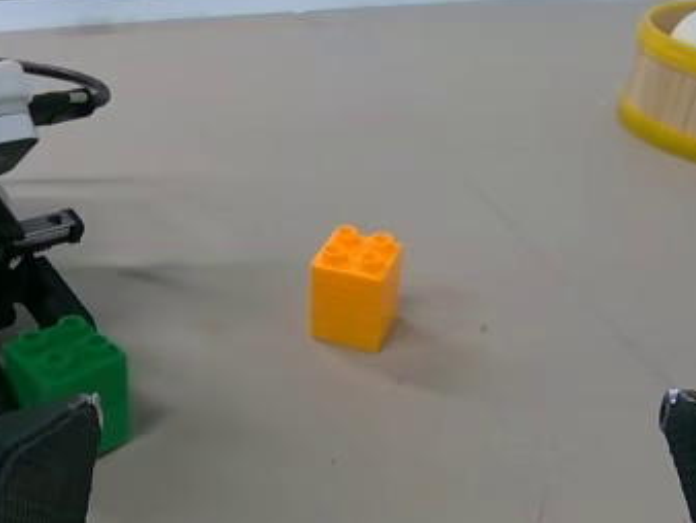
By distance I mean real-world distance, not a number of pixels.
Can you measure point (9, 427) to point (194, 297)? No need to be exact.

approximately 292 mm

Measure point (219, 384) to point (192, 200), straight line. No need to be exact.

approximately 155 mm

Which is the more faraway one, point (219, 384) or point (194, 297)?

point (194, 297)

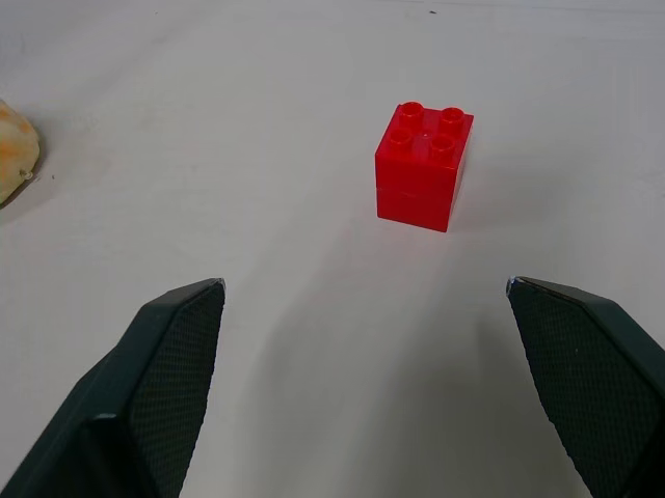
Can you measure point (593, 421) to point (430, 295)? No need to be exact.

approximately 81 mm

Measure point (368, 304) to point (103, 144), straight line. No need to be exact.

approximately 176 mm

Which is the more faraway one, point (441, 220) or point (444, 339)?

point (441, 220)

